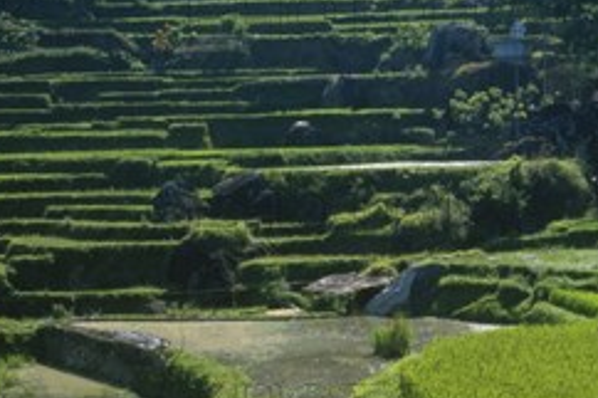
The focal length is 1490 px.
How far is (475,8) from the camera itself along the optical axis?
60.0 meters

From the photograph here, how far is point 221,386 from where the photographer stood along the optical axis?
21.7 meters

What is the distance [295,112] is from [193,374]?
25366mm

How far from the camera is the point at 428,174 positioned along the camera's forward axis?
3816 centimetres

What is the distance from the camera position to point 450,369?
50.4ft

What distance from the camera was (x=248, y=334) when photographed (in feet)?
86.9

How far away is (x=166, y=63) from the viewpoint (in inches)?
2158

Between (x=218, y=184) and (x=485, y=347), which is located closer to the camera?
(x=485, y=347)

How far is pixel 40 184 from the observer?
39.0 m

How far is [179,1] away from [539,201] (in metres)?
29.5

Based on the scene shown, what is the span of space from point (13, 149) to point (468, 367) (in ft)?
97.2

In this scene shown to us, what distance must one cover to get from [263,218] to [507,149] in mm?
9001

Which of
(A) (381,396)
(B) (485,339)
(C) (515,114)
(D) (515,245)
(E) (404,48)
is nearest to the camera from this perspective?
(A) (381,396)

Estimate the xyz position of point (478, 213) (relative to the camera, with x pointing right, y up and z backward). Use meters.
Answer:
(4.29, -0.35, -35.51)

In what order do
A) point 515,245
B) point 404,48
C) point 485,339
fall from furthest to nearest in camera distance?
point 404,48 → point 515,245 → point 485,339

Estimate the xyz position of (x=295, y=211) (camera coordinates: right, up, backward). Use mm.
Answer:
(-85, -310, -37157)

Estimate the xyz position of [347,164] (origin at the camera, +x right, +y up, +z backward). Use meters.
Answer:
(1.35, 0.97, -41.81)

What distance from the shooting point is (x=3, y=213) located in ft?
122

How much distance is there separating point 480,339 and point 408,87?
1294 inches

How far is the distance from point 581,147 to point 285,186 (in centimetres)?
857

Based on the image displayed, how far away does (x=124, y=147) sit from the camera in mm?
43942

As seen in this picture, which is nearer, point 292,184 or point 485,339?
point 485,339

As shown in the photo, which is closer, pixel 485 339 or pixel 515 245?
pixel 485 339
